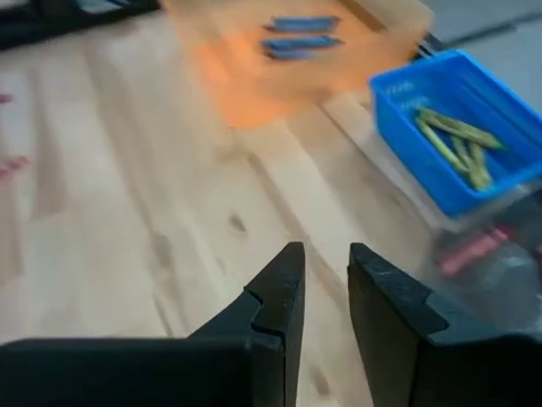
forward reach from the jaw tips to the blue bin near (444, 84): 0.310 m.
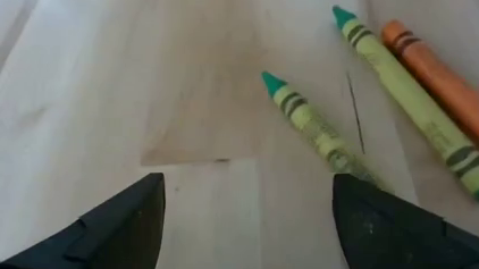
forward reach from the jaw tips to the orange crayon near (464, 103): 0.013 m.
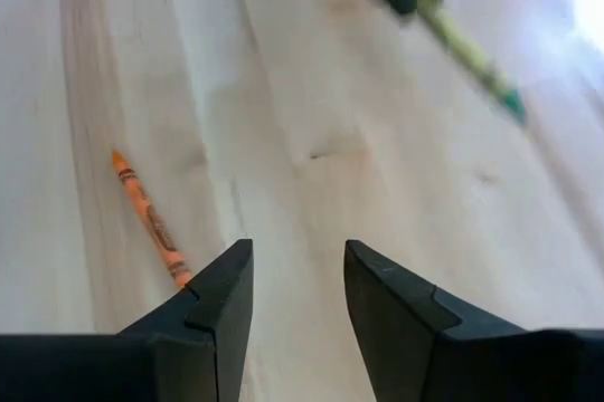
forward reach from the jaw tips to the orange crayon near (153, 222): 0.079 m.
